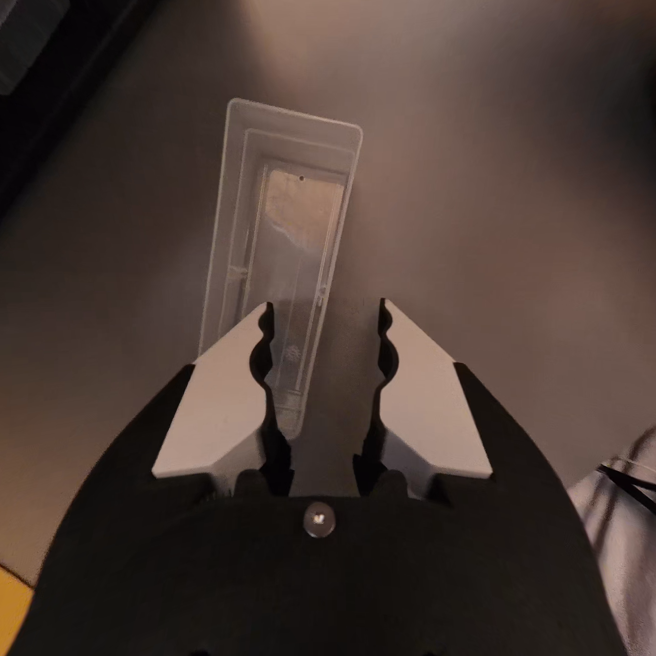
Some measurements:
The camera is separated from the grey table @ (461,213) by 153 mm.
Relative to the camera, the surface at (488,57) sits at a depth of 139 mm.
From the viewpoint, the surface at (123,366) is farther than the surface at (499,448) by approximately 106 mm.
